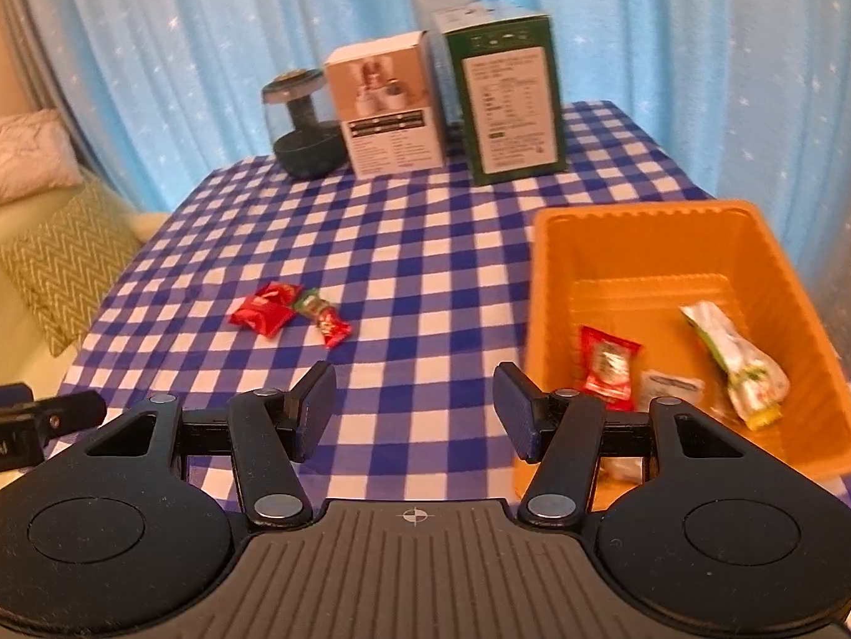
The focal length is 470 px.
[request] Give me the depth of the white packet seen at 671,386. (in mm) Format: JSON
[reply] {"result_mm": 279}
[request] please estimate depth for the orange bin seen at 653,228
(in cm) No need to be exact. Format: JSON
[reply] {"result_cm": 38}
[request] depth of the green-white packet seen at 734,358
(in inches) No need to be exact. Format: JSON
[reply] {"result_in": 11}
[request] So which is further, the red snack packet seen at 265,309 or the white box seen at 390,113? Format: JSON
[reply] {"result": "white box"}
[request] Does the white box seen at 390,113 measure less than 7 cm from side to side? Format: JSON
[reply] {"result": false}
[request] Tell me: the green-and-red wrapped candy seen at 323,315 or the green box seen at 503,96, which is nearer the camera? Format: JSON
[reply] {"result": "green-and-red wrapped candy"}
